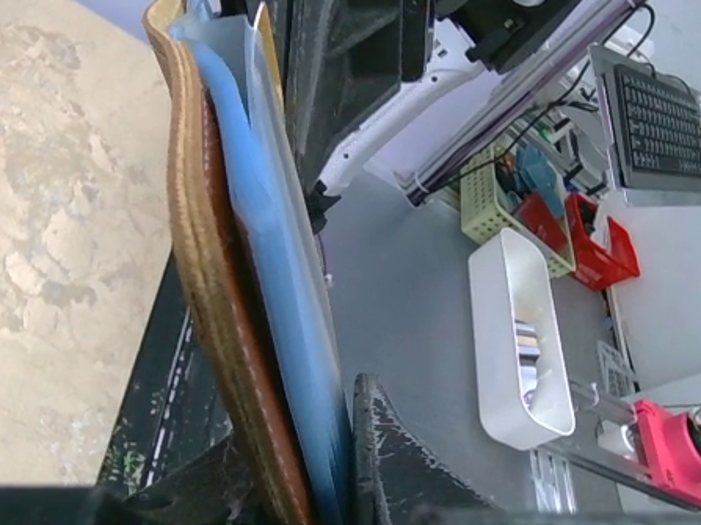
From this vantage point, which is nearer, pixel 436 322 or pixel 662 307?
pixel 436 322

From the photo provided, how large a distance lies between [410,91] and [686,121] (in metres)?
0.532

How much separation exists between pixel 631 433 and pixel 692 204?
0.389 m

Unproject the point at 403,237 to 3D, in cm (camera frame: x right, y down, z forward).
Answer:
(8.1, -3.7, 92.5)

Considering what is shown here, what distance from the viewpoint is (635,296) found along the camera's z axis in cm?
317.6

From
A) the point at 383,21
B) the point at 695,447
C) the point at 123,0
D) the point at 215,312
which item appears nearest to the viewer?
the point at 215,312

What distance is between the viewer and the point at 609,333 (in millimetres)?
3104

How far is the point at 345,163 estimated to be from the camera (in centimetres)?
59.6

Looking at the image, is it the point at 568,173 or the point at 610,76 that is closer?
the point at 610,76

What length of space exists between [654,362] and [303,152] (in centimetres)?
318.4

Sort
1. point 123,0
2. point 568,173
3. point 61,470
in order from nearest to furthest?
point 61,470
point 123,0
point 568,173

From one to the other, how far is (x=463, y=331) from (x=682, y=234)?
268.5 cm

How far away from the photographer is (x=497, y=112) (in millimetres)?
879

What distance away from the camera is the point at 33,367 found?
0.508m

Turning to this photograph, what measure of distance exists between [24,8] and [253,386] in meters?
0.797

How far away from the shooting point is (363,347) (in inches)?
29.25

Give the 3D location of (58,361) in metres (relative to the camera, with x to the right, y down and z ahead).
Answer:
(-0.249, 0.085, 0.523)

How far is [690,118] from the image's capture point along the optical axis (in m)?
0.890

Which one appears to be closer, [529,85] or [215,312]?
[215,312]

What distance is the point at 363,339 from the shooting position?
752 mm

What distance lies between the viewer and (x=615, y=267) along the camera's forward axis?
316.7 cm

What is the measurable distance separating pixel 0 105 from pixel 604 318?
308.0 centimetres

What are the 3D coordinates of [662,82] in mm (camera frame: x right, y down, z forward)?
(426, -246, 822)
